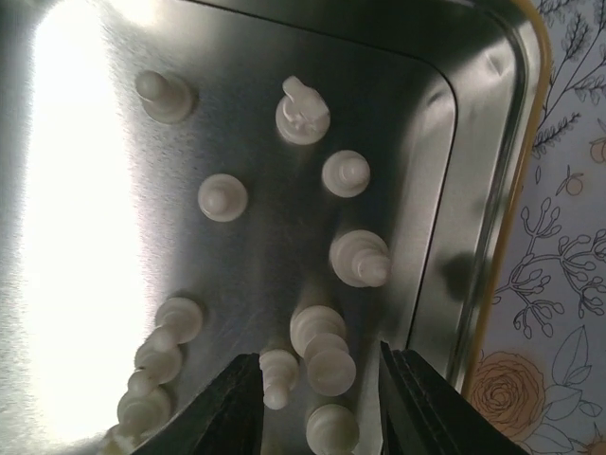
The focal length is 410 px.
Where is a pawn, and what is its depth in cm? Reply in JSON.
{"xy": [165, 94], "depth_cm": 12.4}
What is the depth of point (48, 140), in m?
0.130
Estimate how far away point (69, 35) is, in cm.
12.8
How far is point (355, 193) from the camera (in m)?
0.135
